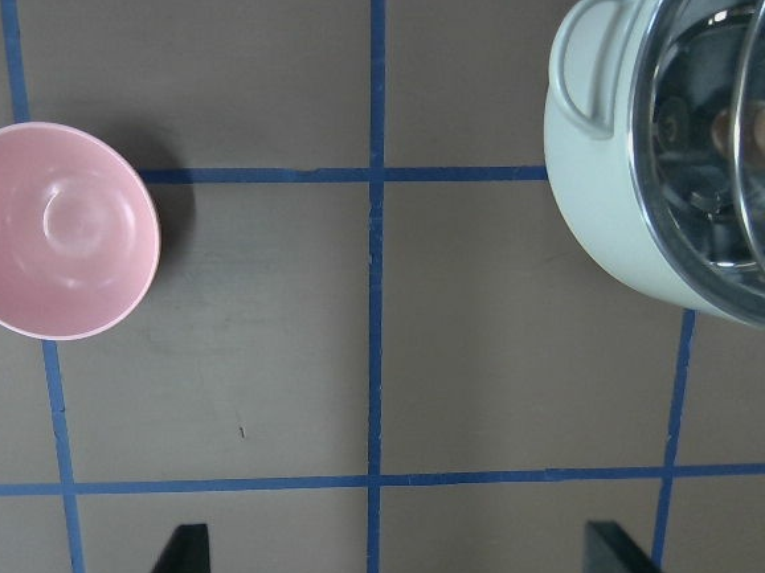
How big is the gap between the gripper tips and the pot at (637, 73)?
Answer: 10.1 inches
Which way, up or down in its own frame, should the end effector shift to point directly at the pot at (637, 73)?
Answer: up
